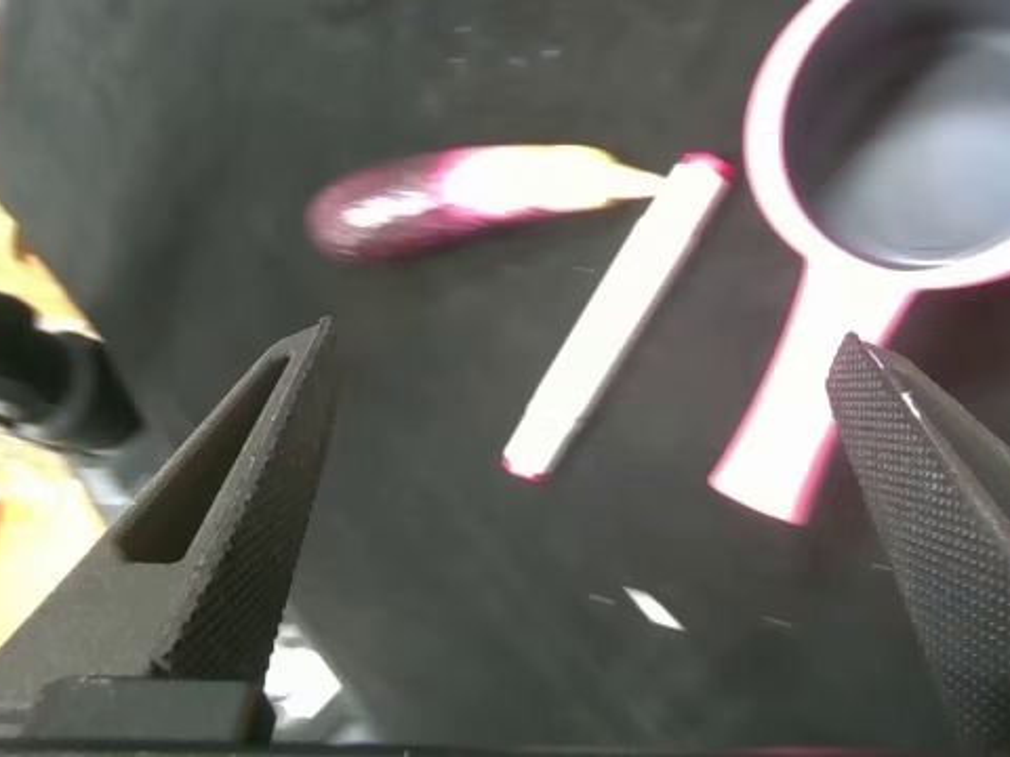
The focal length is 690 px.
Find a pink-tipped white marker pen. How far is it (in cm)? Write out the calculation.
Position in the image: (668, 230)
Edges: (514, 474), (714, 155)
Size in pixels = √((714 − 514)² + (474 − 155)²) = 377 px
Real size ≈ 15.5 cm
Distance from the camera = focal length × real size ÷ size in pixels = 690 × 15.5 ÷ 377 = 28.4 cm
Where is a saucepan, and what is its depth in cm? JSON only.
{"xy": [962, 118], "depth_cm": 21.1}
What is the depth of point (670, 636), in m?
0.283
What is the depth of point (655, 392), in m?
0.277
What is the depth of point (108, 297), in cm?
49.5
